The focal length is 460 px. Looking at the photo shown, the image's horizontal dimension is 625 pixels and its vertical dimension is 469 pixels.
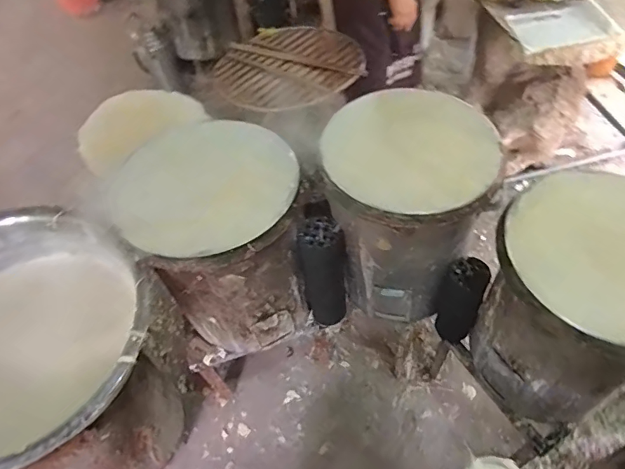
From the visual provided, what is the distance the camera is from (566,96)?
5.414 ft

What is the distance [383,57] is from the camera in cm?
160.5

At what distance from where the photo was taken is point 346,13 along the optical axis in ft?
4.986

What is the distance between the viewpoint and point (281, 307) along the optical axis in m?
1.187

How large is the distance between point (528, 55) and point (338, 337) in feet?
3.738

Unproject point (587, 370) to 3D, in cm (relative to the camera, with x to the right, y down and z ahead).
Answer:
(54.2, 26.8, 85.3)

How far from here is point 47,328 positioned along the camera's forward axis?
1.189 meters

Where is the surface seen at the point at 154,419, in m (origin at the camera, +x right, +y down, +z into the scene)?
(-0.408, 0.486, 1.248)

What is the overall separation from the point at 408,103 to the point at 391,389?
944mm

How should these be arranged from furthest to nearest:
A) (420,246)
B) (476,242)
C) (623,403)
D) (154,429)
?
(476,242), (623,403), (154,429), (420,246)

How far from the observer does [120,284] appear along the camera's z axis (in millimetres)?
1191

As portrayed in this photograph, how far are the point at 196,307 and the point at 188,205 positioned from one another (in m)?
0.258

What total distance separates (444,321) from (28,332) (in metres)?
1.055

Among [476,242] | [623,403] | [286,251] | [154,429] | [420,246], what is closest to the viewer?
[420,246]

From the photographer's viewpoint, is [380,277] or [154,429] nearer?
[380,277]

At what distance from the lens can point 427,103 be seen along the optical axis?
1.018 meters

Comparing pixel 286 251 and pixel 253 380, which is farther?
pixel 253 380

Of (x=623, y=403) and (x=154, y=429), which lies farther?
(x=623, y=403)

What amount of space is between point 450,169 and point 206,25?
6.145ft

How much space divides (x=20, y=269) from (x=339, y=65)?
93.6 centimetres

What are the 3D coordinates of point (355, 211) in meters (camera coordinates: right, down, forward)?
(0.089, -0.046, 0.924)

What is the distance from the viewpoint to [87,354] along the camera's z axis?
47.02 inches

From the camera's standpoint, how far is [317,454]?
55.98 inches
